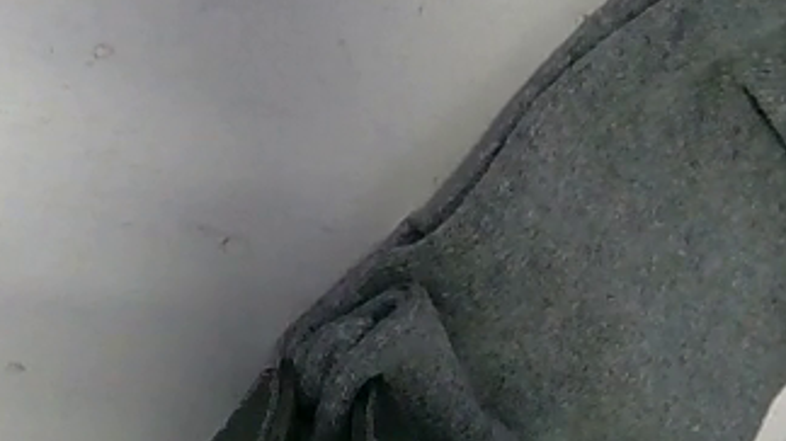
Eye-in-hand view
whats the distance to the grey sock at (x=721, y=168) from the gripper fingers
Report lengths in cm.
7.7 cm
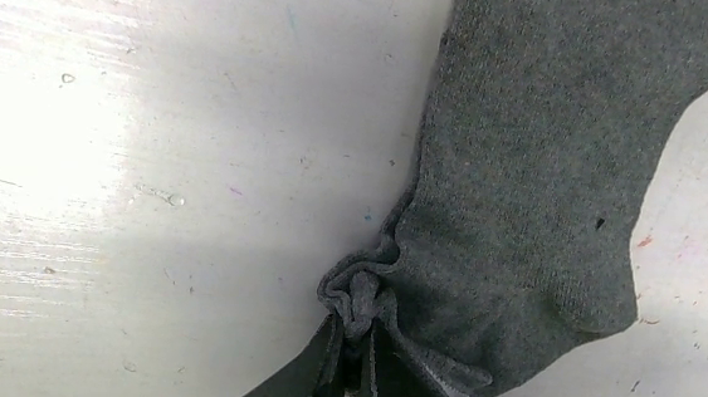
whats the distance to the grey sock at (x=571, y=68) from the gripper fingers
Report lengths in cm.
9.6 cm
